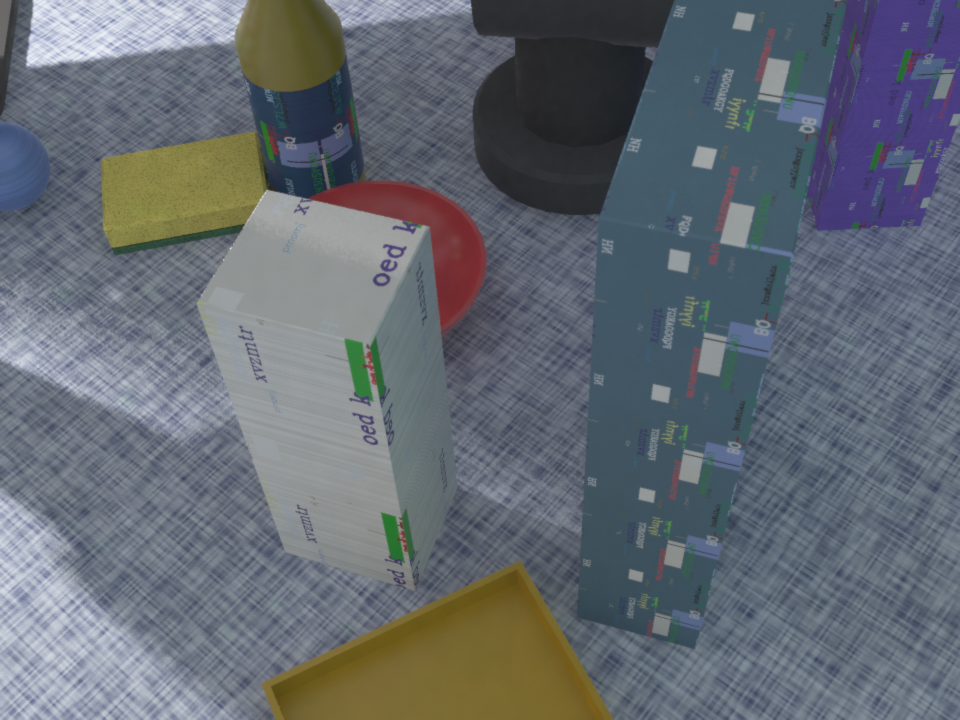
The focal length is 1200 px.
Q1. Find the depth of the box @ <694, 297>.
A: 1855 millimeters B: 847 millimeters C: 387 millimeters
A1. C

Q2. the camera and the surface at <327, 564> more than 900 millimeters apart?
A: Yes B: No
A2. B

Q3. Please report the distance between the lens and the sponge @ <181, 192>.
A: 1196 millimeters B: 1888 millimeters C: 2979 millimeters D: 758 millimeters
A3. D

Q4. Between the surface at <495, 583> and the surface at <491, 181>, which is at greater depth?
A: the surface at <495, 583> B: the surface at <491, 181>
A4. B

Q5. Tell me how far into the scene the surface at <37, 121> sits, measured from the camera.
A: 842 millimeters B: 494 millimeters
A5. A

Q6. How far does the surface at <297, 524> lie from the point of view of this shot?
A: 337 millimeters B: 1055 millimeters C: 596 millimeters
A6. C

Q7. Please tell me the depth of the surface at <694, 654> as seen from the camera.
A: 299 millimeters B: 587 millimeters
A7. B

